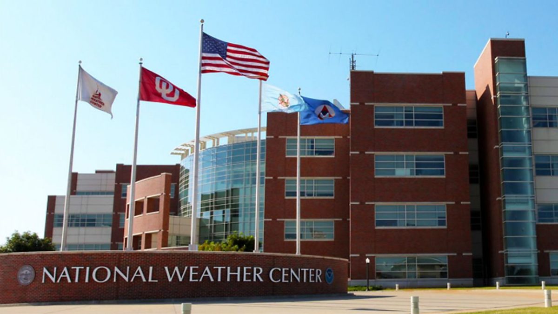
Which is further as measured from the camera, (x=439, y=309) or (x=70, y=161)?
(x=70, y=161)

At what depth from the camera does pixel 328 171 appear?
58.2 meters

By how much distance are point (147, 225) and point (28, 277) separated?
36735 mm

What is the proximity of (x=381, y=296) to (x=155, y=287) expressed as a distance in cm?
1430

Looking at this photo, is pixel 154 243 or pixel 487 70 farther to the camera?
pixel 154 243

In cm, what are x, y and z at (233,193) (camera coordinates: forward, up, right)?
(7125, -386, -483)

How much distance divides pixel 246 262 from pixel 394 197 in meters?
26.1

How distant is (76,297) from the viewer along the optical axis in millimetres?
28312

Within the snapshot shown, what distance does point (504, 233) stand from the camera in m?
52.6

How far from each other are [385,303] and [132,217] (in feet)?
42.5

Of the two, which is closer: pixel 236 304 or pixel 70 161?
pixel 236 304

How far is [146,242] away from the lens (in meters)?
65.8

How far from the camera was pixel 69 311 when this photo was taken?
2358 cm

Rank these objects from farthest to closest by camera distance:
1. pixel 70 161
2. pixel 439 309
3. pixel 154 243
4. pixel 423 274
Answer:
1. pixel 154 243
2. pixel 423 274
3. pixel 70 161
4. pixel 439 309

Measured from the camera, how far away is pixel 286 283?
31828mm

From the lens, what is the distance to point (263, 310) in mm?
23953

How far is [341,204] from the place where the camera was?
189ft

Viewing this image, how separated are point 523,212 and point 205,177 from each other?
35.2 metres

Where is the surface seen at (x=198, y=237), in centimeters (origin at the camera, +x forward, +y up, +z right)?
(7319, -885, -877)

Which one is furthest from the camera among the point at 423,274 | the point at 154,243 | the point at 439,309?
the point at 154,243

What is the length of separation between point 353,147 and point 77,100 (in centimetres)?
2687

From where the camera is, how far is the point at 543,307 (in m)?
24.0

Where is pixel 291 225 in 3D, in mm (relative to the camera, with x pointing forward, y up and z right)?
(57688, -5934, 1062)
